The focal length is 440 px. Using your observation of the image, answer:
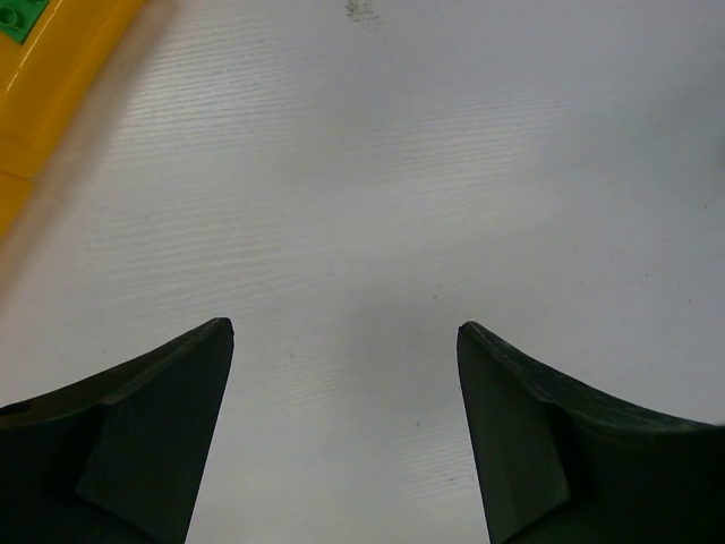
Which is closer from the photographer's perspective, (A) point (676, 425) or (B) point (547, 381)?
(A) point (676, 425)

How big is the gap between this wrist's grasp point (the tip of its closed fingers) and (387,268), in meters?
0.137

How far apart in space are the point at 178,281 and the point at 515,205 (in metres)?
0.217

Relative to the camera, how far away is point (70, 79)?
0.205m

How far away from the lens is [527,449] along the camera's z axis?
0.086 metres

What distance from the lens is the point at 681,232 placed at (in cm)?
30.9

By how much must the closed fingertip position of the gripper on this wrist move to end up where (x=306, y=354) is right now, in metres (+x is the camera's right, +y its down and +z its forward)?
(-0.028, 0.031, 0.136)

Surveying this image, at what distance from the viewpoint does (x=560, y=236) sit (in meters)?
0.295

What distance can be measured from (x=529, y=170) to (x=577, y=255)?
69mm

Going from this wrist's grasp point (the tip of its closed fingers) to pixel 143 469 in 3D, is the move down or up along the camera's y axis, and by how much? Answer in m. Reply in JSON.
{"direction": "down", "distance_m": 0.022}

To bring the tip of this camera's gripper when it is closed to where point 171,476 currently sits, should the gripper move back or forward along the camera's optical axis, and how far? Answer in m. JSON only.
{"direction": "back", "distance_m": 0.046}

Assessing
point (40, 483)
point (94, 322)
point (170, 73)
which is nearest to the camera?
point (40, 483)

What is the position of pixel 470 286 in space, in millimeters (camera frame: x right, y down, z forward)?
(74, 5, 293)

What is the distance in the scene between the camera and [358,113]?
0.855 ft

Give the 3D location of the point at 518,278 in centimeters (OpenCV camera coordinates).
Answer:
(10.8, -0.1, 29.7)

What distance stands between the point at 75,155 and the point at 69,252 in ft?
0.178

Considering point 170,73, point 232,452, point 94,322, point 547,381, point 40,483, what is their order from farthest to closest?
point 232,452 > point 94,322 > point 170,73 > point 547,381 > point 40,483

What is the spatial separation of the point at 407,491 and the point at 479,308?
142 millimetres

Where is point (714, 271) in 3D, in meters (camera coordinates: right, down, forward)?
(0.260, -0.006, 0.319)

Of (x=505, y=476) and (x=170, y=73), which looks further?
(x=170, y=73)

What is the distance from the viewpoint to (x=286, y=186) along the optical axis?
0.263 metres

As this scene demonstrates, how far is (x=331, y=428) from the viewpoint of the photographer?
0.980 feet

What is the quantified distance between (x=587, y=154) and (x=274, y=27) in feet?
0.686

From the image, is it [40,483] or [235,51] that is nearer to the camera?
[40,483]

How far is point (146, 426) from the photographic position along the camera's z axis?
0.091 metres

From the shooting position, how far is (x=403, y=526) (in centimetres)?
32.4

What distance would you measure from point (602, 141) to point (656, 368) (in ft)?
0.575
